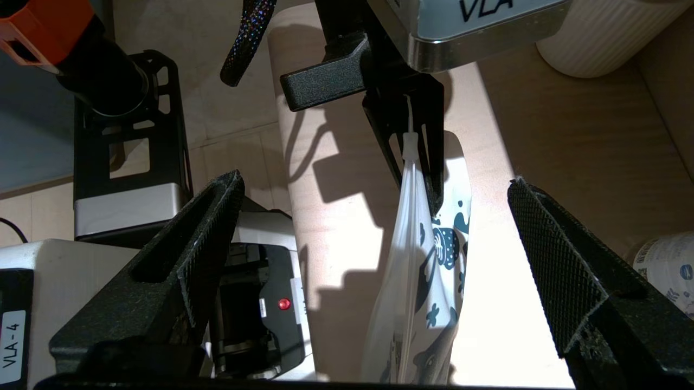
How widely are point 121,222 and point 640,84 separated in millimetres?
618

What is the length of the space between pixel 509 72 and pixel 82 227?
1.811 feet

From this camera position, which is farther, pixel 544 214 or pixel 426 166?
pixel 426 166

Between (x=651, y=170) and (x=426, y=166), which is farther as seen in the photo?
(x=651, y=170)

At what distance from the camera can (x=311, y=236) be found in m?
0.321

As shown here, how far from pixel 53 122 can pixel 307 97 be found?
1.118m

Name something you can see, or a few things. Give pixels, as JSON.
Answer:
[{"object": "bag", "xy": [417, 282]}]

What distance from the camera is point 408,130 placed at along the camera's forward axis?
17.4 centimetres

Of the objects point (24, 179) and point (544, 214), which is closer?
point (544, 214)

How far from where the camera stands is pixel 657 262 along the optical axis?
24.7 cm

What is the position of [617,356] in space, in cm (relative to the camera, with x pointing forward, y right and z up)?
(6.7, 5.2, -3.2)

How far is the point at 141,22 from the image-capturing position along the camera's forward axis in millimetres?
1413

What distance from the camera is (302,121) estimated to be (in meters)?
0.351

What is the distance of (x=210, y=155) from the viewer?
1211 millimetres

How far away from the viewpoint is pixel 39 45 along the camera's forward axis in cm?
35.6

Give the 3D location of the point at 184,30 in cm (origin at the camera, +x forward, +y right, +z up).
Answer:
(138.0, -65.4, 64.4)

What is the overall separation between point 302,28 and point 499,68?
0.214 m

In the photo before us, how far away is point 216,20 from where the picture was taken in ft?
4.512
